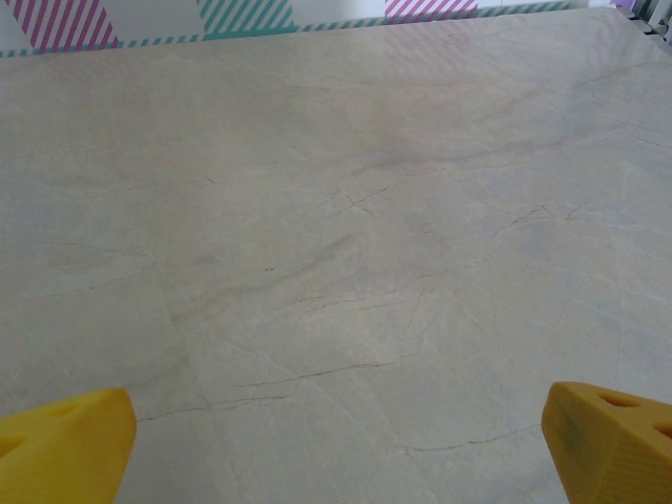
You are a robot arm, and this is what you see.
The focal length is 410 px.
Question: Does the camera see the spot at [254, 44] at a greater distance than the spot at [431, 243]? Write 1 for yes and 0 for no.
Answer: 1

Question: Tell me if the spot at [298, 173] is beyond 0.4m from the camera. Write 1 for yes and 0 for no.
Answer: 0

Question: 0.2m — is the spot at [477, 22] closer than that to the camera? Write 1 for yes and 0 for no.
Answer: 0

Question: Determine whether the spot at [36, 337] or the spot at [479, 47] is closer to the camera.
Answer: the spot at [36, 337]

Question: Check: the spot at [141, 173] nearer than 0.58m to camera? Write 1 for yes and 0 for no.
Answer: 1

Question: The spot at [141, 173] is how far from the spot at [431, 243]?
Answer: My estimate is 0.181m.

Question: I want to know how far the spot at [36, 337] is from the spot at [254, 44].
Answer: Looks like 0.290m.

